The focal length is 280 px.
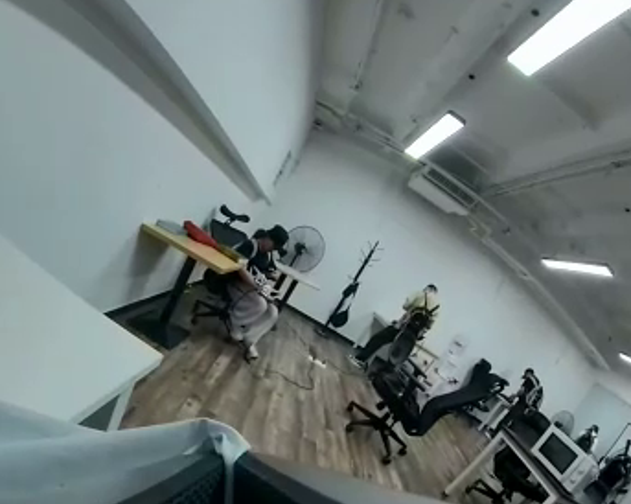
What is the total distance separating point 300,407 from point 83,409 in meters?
2.011

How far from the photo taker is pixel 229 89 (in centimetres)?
150.1

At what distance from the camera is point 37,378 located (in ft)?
0.632

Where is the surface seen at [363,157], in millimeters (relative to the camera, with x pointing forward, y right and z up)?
(5023, 855, 1649)

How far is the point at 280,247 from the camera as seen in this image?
2.479 meters

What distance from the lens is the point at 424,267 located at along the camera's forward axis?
198.63 inches

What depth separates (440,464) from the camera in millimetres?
2273

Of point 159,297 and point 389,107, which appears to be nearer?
point 159,297

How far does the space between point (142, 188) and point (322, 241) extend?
139.89 inches

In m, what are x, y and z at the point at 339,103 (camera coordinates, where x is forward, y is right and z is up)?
(3.981, 0.403, 2.106)

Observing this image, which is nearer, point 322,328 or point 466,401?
point 466,401

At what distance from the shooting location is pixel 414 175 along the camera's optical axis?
462.9 cm

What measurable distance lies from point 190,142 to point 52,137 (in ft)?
3.356

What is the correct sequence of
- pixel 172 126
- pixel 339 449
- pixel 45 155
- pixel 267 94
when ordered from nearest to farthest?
pixel 45 155 → pixel 172 126 → pixel 339 449 → pixel 267 94

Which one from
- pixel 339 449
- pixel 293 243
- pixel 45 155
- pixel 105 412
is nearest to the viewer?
pixel 105 412

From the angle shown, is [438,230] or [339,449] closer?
[339,449]

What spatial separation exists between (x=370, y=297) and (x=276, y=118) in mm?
3326

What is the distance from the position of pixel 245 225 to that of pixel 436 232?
11.007 ft

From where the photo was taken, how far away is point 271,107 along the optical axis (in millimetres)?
2384

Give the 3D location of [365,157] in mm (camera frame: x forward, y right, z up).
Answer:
(5027, 888, 1650)

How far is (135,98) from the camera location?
100.7cm

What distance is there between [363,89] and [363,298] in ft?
10.495

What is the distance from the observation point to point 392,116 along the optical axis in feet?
12.932
